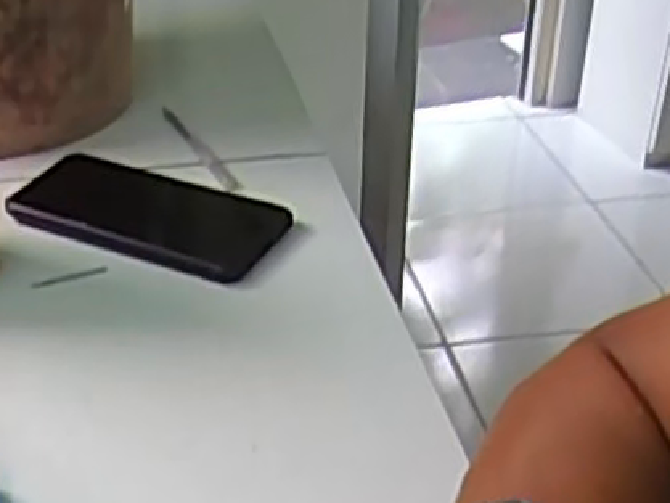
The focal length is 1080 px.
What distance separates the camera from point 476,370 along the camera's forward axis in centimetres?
195.5

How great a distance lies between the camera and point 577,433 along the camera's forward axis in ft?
1.308

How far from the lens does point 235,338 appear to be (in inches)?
22.67

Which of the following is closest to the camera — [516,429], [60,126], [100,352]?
[516,429]

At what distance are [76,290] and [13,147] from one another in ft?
0.559

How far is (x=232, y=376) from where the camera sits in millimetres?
564

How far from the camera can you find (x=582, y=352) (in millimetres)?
444

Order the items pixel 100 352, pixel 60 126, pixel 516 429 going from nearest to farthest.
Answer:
pixel 516 429 < pixel 100 352 < pixel 60 126

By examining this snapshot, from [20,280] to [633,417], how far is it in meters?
0.337

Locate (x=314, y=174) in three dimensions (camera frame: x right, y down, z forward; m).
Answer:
(-0.015, -0.050, 0.713)

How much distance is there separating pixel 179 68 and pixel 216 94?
161 mm

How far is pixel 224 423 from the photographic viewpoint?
1.800 ft

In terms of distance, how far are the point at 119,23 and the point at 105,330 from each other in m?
0.316

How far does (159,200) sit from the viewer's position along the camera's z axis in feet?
2.156

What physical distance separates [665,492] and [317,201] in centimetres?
33.3

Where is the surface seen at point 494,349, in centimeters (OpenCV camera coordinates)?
(27.3, 17.4, 197.7)

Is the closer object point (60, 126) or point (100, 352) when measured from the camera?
point (100, 352)

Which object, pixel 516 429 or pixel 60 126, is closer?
pixel 516 429

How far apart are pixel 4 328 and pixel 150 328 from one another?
0.078 m

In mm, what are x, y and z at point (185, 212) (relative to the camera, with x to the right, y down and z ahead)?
(-90, -23, 646)

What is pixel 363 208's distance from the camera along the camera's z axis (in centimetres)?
164.1

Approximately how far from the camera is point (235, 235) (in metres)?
0.627
